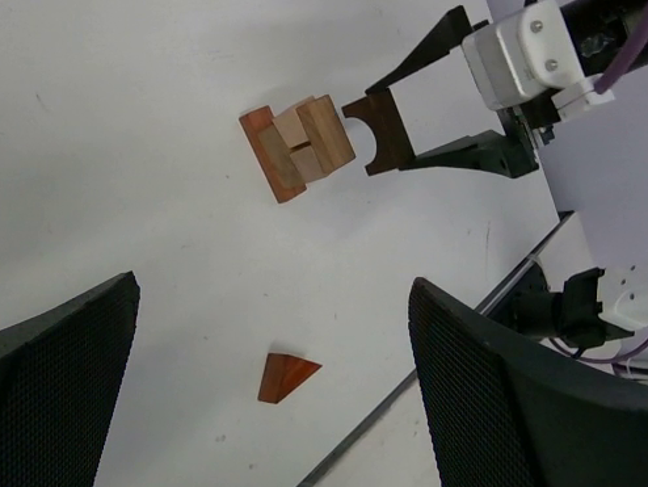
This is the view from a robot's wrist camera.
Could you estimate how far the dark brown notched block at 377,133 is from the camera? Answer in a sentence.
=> It's about 15.7 inches away.
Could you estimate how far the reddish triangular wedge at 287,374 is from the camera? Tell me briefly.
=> 17.5 inches from the camera.
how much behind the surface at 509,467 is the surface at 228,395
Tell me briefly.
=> Just about 13.8 inches.
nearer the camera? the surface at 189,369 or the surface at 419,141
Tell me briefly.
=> The surface at 189,369, I think.
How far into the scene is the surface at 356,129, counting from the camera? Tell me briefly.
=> 22.8 inches from the camera.
